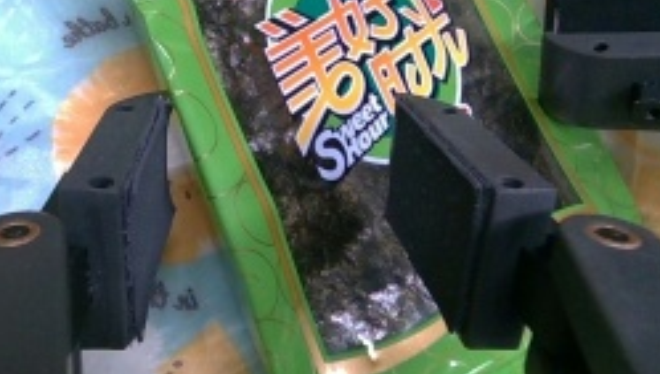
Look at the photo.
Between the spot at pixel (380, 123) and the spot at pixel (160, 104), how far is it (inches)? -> 2.0
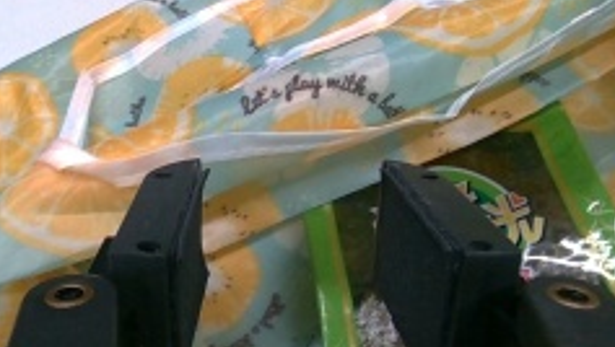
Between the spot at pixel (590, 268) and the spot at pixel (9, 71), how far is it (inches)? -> 9.4
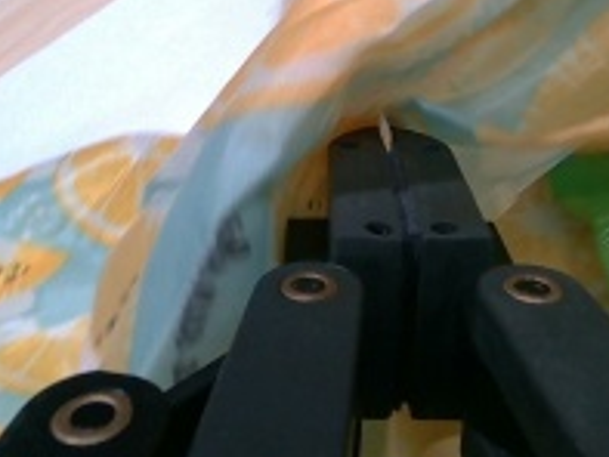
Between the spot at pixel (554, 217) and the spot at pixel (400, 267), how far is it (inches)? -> 3.3
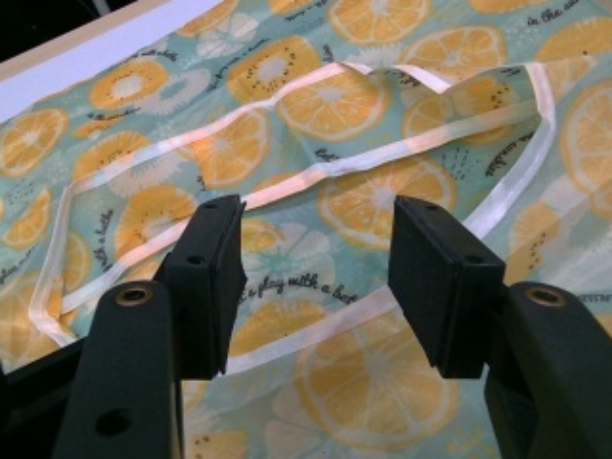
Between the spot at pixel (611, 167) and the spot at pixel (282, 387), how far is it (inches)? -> 5.2
